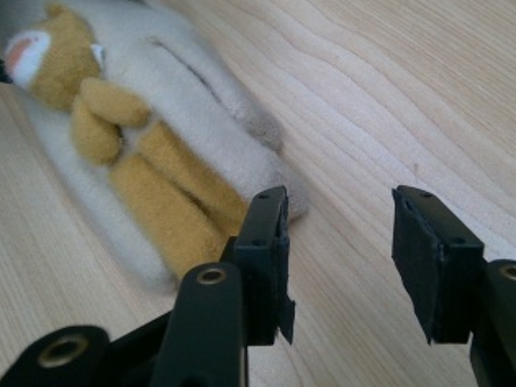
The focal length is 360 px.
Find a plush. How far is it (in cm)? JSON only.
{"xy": [159, 136], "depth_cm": 14.5}
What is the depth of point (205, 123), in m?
0.15
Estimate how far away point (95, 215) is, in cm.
15.8
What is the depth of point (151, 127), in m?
0.15
